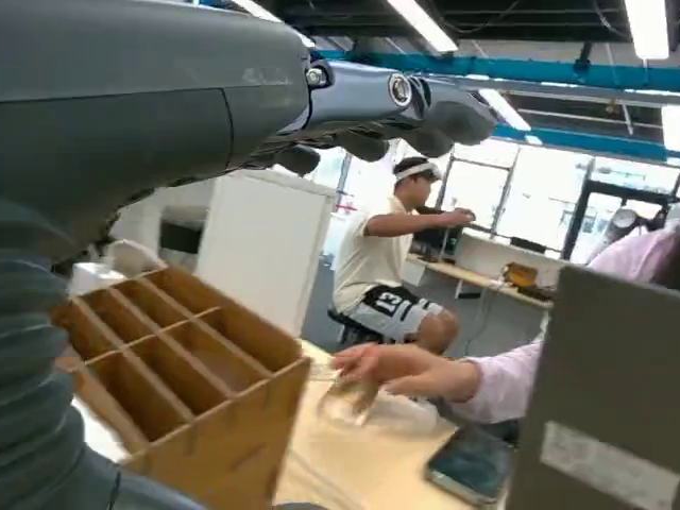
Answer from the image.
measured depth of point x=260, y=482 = 287 millimetres
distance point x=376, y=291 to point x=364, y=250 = 193 millimetres
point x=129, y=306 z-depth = 338 millimetres
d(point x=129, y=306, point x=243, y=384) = 114 millimetres
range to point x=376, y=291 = 2014 millimetres
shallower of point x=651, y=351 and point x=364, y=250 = point x=651, y=351
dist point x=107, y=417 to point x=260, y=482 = 100 millimetres
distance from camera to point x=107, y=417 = 250 millimetres
